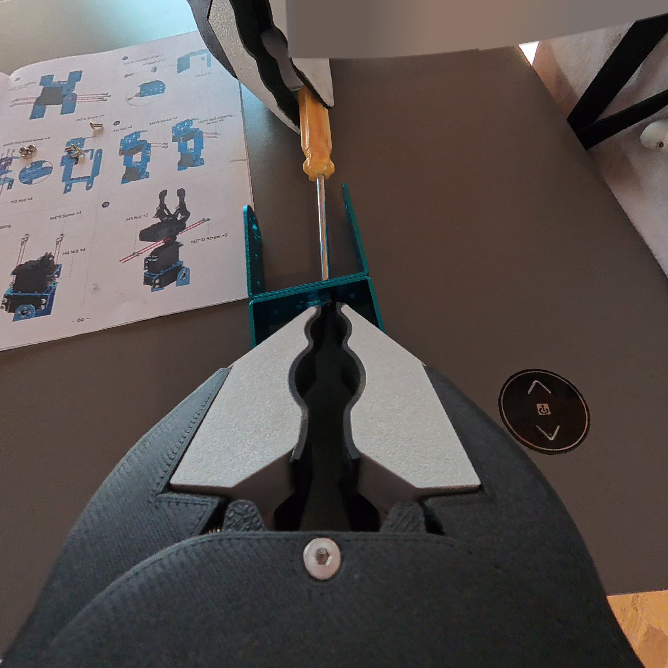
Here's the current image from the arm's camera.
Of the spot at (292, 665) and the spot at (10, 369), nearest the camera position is the spot at (292, 665).
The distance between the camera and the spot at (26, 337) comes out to 7.0 inches.
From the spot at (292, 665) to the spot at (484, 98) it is 11.2 inches.
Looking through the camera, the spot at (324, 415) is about 5.7 inches away.
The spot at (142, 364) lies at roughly 6.4 inches from the camera.
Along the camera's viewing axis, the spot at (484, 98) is 8.4 inches out.
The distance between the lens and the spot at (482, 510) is 2.4 inches.
